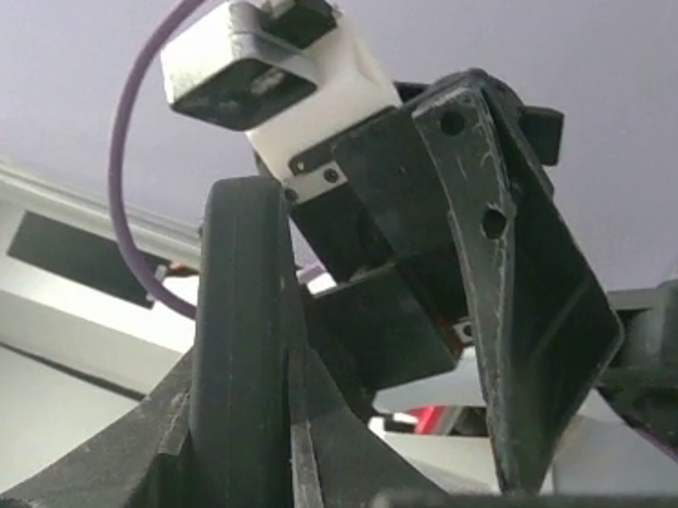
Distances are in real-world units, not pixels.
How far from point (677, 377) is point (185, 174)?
540 mm

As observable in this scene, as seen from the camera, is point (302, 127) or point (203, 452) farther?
point (302, 127)

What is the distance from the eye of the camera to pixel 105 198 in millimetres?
876

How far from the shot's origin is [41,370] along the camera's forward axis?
3534 millimetres

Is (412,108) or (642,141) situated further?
(642,141)

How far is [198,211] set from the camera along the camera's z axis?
0.86 m

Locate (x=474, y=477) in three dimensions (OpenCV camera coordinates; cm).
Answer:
(15.0, 25.2, 90.3)

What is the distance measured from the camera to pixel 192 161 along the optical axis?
825mm

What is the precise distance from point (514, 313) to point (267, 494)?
15.2 centimetres

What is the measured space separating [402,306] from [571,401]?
7.4cm

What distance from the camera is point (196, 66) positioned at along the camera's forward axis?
263 millimetres

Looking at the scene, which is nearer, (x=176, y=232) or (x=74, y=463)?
(x=74, y=463)

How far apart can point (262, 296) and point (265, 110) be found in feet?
0.57

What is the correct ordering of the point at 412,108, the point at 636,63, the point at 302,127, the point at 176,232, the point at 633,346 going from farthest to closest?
the point at 176,232
the point at 636,63
the point at 633,346
the point at 302,127
the point at 412,108

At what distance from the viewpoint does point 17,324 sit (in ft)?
11.55

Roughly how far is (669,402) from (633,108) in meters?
0.34

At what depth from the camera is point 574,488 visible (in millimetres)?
853

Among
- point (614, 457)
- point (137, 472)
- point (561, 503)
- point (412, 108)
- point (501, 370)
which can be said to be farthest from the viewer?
point (614, 457)

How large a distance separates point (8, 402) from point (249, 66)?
11.376 feet

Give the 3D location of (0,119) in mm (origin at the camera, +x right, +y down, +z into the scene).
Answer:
(-372, -147, 844)

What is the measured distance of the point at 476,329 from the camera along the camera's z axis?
0.23 meters

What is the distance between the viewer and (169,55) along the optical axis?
272mm

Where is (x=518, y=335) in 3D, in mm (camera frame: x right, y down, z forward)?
(52, 24, 236)
